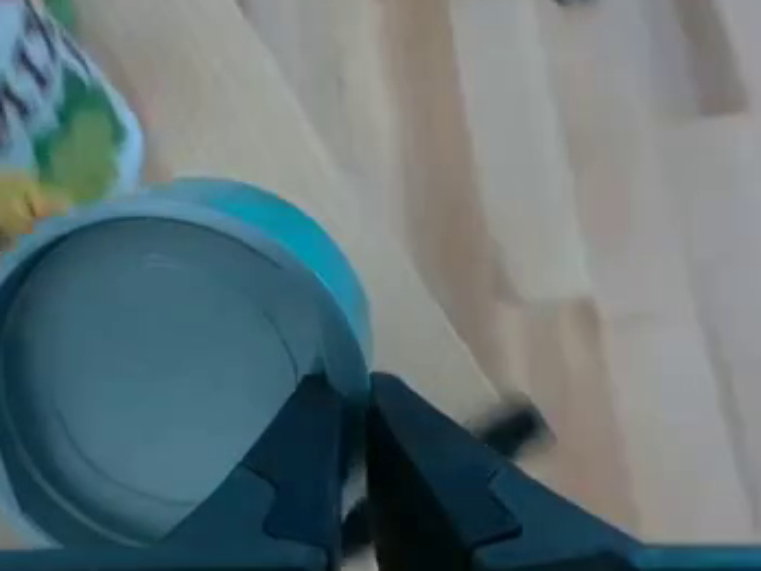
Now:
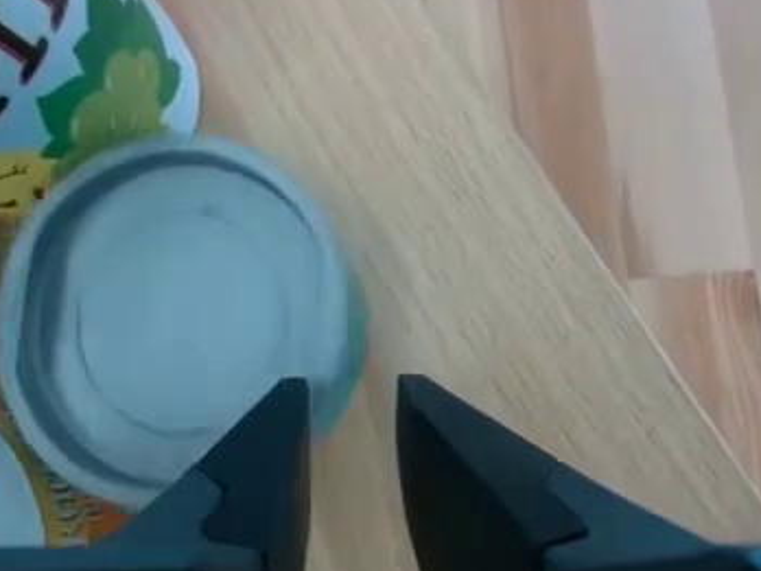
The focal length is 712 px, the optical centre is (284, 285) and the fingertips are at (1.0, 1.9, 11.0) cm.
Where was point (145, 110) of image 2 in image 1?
[102, 157]
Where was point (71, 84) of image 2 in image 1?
[52, 132]
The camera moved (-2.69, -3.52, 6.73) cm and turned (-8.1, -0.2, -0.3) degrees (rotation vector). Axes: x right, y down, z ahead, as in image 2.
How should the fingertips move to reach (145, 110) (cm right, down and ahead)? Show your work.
In image 1: (102, 157)
Lens distortion: small
Corrected for the turn = (102, 157) rotated by (8.1, 0.2, 0.3) degrees = (99, 49)
Shift in y = 49 − 110 = -61 px
Pixels from centre = 49 − 285 = -236 px
Depth = (focal length × move down − pixels from centre × move ahead) / shift = (712 × (-3.52) − (-236) × 6.73) / (-61) = (-2506.24 − (-1588.28)) / (-61) = -917.96 / (-61) = 15.0 cm
Right of the camera = (x − centre x) × depth / focal length = (145 − 284) × 15.0 / 712 = -2.9 cm
Down from the camera = (y − centre y) × depth / focal length = (110 − 285) × 15.0 / 712 = -3.7 cm
Offset = (right, down, depth) − fingertips = (-2.9, -3.7, 15.0) − (1.0, 1.9, 11.0) = (-3.9, -5.6, 4.0) cm
Would the fingertips close on that exact spot? no
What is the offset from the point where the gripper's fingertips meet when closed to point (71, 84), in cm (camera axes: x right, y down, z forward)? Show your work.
In image 1: (52, 132)
Lens distortion: small
Corrected for the turn = (52, 132) rotated by (8.1, 0.2, 0.3) degrees = (46, 22)
Shift in y = 22 − 84 = -62 px
Pixels from centre = 22 − 285 = -263 px
Depth = (focal length × move down − pixels from centre × move ahead) / shift = (712 × (-3.52) − (-263) × 6.73) / (-62) = (-2506.24 − (-1769.99)) / (-62) = -736.25 / (-62) = 11.9 cm
Right of the camera = (x − centre x) × depth / focal length = (71 − 284) × 11.9 / 712 = -3.6 cm
Down from the camera = (y − centre y) × depth / focal length = (84 − 285) × 11.9 / 712 = -3.4 cm
Offset = (right, down, depth) − fingertips = (-3.6, -3.4, 11.9) − (1.0, 1.9, 11.0) = (-4.6, -5.3, 0.9) cm
Would the fingertips close on that exact spot? no
